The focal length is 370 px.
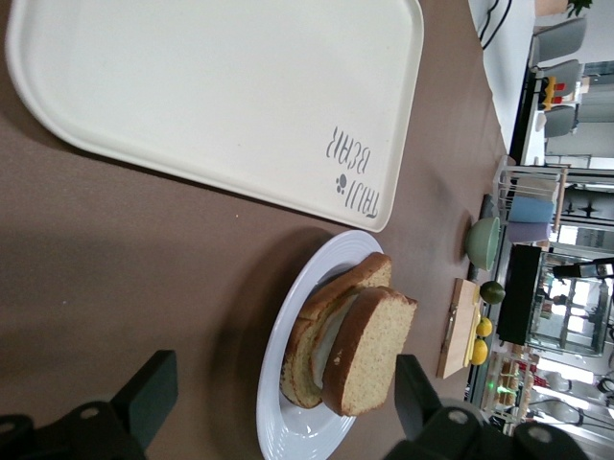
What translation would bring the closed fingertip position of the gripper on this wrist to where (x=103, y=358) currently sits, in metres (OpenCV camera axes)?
(-0.095, 0.002, 0.024)

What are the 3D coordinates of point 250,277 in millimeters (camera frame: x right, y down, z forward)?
(-44, 32, 274)

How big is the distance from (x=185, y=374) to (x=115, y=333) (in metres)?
0.061

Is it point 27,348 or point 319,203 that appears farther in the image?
point 319,203

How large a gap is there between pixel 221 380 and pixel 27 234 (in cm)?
16.2

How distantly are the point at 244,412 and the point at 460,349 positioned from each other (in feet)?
2.662

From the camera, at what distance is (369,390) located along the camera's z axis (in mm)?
314

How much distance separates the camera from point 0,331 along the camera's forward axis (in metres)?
0.151

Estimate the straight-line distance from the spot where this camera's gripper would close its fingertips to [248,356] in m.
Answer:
0.131

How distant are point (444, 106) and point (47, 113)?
57.2 centimetres

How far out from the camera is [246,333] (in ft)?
0.914

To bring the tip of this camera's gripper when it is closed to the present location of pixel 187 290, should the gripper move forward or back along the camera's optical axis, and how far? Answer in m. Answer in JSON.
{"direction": "forward", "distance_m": 0.063}

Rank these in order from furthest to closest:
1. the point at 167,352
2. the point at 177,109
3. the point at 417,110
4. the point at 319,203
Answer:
the point at 417,110
the point at 319,203
the point at 177,109
the point at 167,352

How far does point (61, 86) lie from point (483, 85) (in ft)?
2.752

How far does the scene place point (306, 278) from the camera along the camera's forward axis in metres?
0.273

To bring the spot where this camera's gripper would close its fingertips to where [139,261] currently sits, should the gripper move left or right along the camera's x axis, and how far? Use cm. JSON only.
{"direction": "left", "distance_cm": 8.1}

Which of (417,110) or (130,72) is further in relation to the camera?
(417,110)

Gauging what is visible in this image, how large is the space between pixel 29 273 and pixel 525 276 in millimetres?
1938

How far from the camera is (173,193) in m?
0.209

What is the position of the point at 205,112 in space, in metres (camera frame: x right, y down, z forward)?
(-0.061, -0.071, 0.216)

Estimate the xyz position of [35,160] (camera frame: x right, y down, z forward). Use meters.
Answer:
(-0.113, -0.030, 0.152)

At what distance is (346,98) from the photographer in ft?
1.124

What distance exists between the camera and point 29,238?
15.4cm

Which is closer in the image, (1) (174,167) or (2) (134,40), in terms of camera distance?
(2) (134,40)

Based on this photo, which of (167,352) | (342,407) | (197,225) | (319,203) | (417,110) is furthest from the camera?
(417,110)

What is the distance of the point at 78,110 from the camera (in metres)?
0.160

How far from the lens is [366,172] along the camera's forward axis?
0.400m
